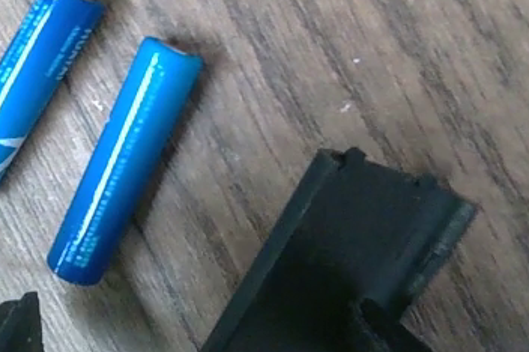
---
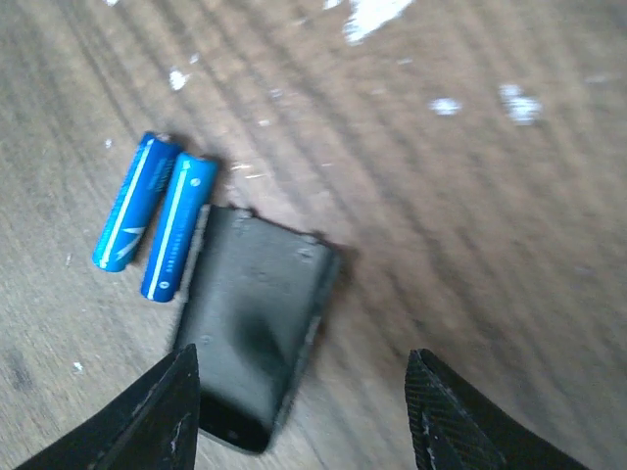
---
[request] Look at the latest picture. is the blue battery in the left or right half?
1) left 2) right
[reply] 1) left
